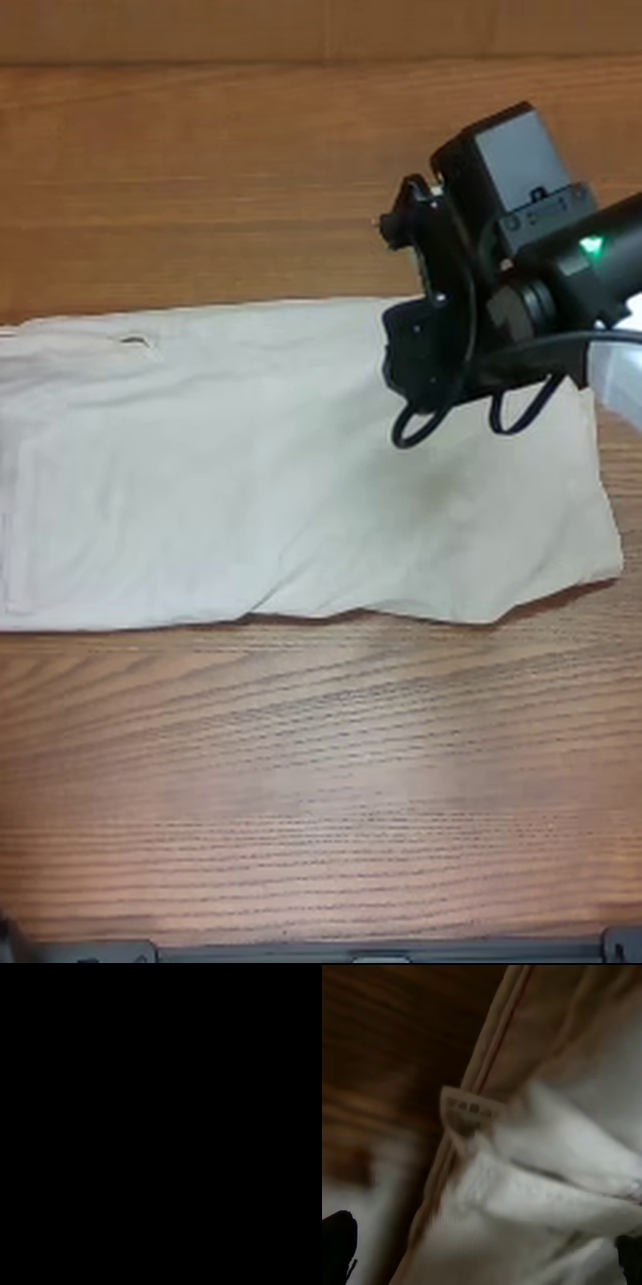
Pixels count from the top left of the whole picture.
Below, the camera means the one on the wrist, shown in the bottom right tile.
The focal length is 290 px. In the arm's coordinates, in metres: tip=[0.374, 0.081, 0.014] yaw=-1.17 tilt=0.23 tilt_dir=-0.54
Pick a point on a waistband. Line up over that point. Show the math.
Waistband: at (491, 1049)
Spot straight below the gripper: (483, 1213)
Gap right in the picture: about 0.005 m
Gap up in the picture: about 0.055 m
Picture right, in the arm's axes = (cos(yaw), sin(yaw)) = (cos(-1.17), sin(-1.17)) = (0.390, -0.921)
Picture up, in the arm's axes = (-sin(yaw), cos(yaw)) = (0.921, 0.390)
Move = gap right * picture right + gap up * picture up = 0.005 * (0.390, -0.921) + 0.055 * (0.921, 0.390) = (0.053, 0.017) m
New position = tip + move = (0.374, 0.081) + (0.053, 0.017) = (0.427, 0.098) m
Distance to move = sqrt(0.053^2 + 0.017^2) = 0.056 m
Lined up already (within 0.02 m)? 0.056 >= 0.02, so no
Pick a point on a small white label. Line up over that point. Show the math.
Small white label: at (469, 1112)
Spot straight below the gripper: (483, 1213)
Gap right in the picture: about -0.004 m
Gap up in the picture: about 0.035 m
Picture right, in the arm's axes = (cos(yaw), sin(yaw)) = (cos(-1.17), sin(-1.17)) = (0.390, -0.921)
Picture up, in the arm's axes = (-sin(yaw), cos(yaw)) = (0.921, 0.390)
Move = gap right * picture right + gap up * picture up = -0.004 * (0.390, -0.921) + 0.035 * (0.921, 0.390) = (0.031, 0.017) m
New position = tip + move = (0.374, 0.081) + (0.031, 0.017) = (0.405, 0.098) m
Distance to move = sqrt(0.031^2 + 0.017^2) = 0.035 m
Lined up already (within 0.02 m)? 0.035 >= 0.02, so no
